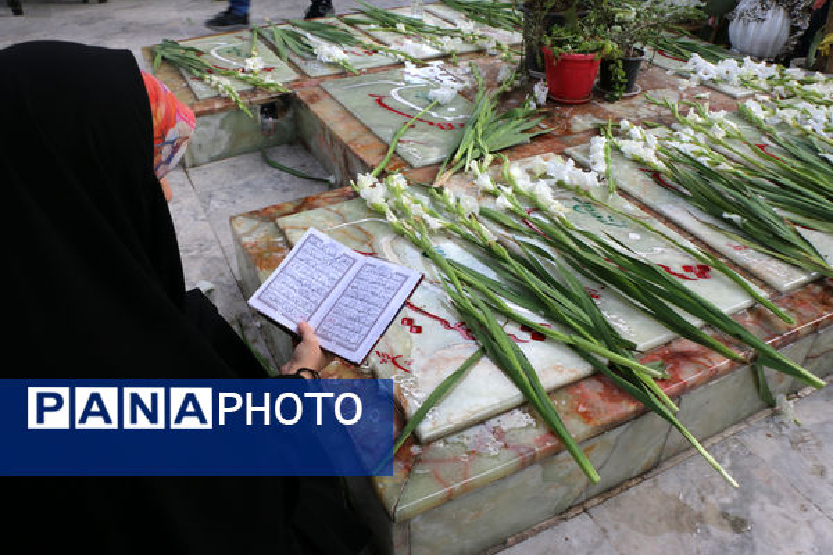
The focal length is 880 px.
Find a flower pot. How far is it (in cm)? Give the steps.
Location: (571, 77)
Edges: (542, 49), (590, 95)
Size in pixels = √((590 − 542)² + (95 − 49)²) = 66 px
True size ≈ 19.7 cm
Depth = focal length × true size / size in pixels = 880 × 19.7 / 66 = 262.7 cm
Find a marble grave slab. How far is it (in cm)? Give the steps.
Location: (451, 343)
Edges: (293, 243), (751, 301)
Size in pixels = √((751 − 293)² + (301 − 243)²) = 462 px
True size ≈ 92.6 cm
Depth = focal length × true size / size in pixels = 880 × 92.6 / 462 = 176.4 cm
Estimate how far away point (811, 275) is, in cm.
191.2
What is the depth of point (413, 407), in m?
1.637
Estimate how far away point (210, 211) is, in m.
2.566
